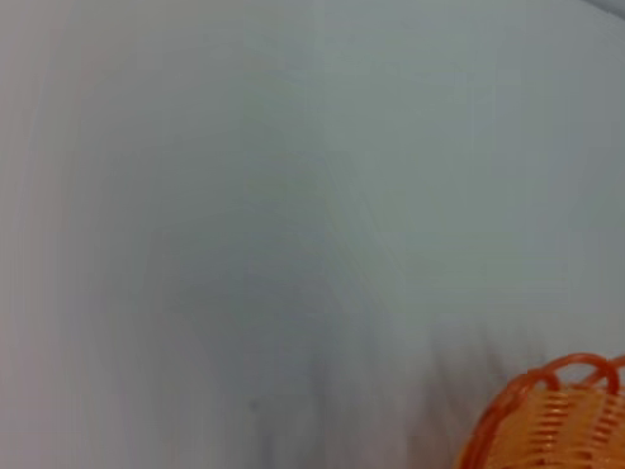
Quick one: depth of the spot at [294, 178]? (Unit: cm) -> About 26.3 cm
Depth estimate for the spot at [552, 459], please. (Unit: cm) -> About 25.2 cm
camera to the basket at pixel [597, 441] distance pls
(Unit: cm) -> About 26.2 cm
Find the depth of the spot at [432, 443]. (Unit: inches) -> About 9.6 in
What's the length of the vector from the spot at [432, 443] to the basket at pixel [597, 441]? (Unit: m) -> About 0.061 m
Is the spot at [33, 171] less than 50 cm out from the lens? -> Yes
